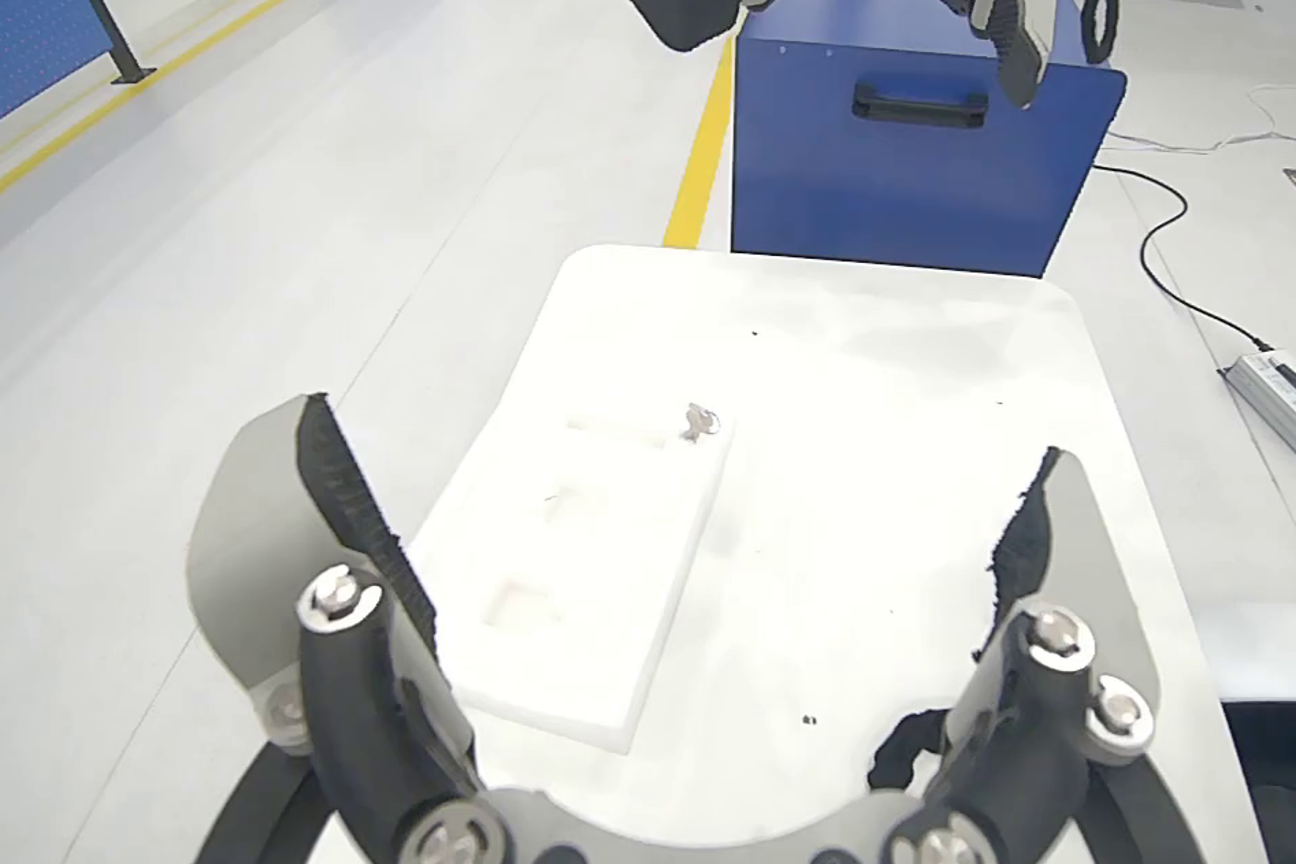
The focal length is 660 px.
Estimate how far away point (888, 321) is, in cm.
71.6
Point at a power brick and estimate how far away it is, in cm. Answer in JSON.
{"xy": [1293, 404], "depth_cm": 134.9}
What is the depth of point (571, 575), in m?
0.478
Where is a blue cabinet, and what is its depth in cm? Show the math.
Pixel: (917, 137)
Endpoints: (735, 110), (1107, 133)
Apparent span = √((1107 − 735)² + (133 − 110)²) = 373 px
True span ≈ 40.8 cm
Depth = focal length × true span / apparent span = 660 × 40.8 / 373 = 72.2 cm
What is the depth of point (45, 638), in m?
1.084
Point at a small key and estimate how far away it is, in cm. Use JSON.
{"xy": [700, 426], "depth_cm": 57.4}
